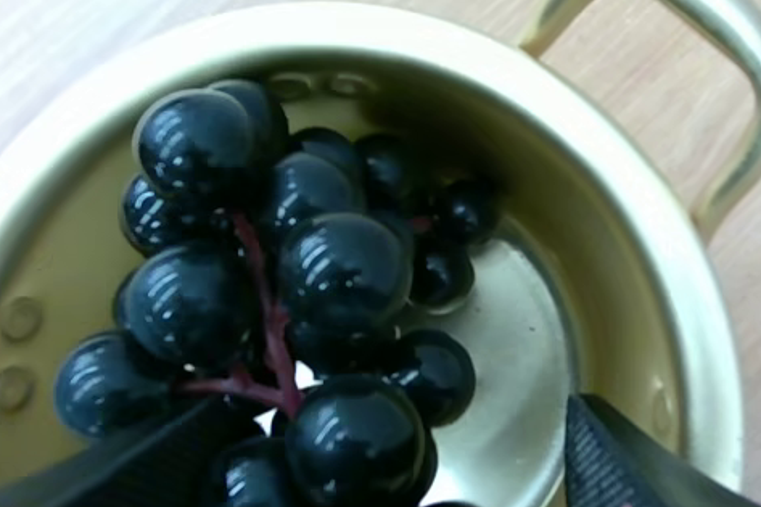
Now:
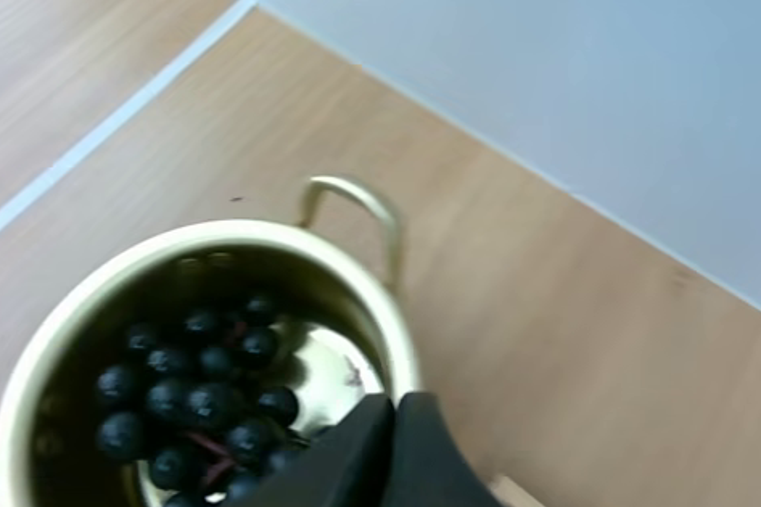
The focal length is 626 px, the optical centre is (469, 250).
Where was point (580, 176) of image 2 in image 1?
out of view
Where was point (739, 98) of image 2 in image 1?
out of view
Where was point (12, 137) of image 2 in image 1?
out of view
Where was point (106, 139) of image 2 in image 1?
out of view
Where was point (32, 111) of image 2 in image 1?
out of view
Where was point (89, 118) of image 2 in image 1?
out of view
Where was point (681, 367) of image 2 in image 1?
out of view
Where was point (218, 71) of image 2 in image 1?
out of view
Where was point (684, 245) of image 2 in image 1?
out of view
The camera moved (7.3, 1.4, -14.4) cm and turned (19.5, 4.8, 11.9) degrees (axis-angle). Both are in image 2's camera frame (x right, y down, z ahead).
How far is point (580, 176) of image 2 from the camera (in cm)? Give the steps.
Same point in image 1: out of view, so can't triangulate
Depth by eye ~ 34.1 cm
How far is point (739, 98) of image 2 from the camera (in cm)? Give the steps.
Same point in image 1: out of view, so can't triangulate
Depth by eye ~ 22.8 cm
